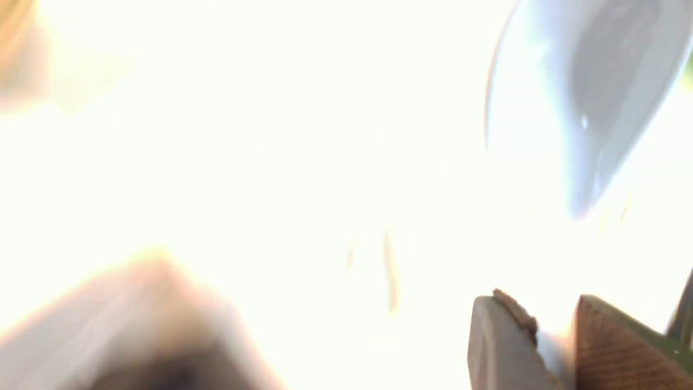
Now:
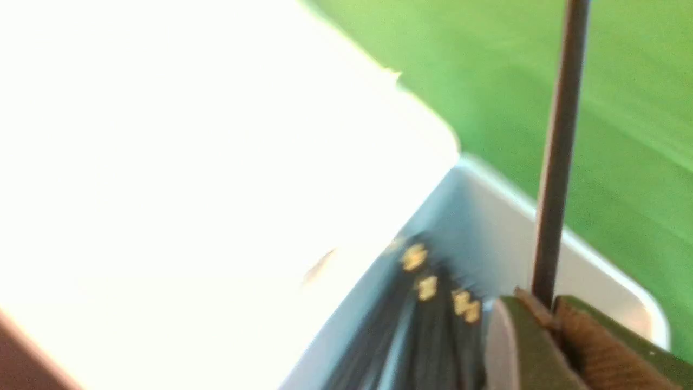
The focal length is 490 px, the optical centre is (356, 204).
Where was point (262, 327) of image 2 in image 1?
out of view
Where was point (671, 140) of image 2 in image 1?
out of view
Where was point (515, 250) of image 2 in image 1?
out of view
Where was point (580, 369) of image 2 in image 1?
on the gripper
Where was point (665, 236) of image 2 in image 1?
out of view
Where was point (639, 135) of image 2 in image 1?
out of view
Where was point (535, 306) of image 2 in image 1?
on the gripper
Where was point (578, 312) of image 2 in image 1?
on the gripper
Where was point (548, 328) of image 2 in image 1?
on the gripper
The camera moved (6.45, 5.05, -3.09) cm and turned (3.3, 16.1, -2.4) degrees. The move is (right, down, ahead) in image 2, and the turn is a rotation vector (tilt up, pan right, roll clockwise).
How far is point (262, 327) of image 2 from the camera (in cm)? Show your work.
In image 1: out of view, so can't triangulate
Estimated depth: about 27.4 cm
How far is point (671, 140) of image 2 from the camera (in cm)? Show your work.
In image 1: out of view, so can't triangulate
Estimated depth: about 33.3 cm
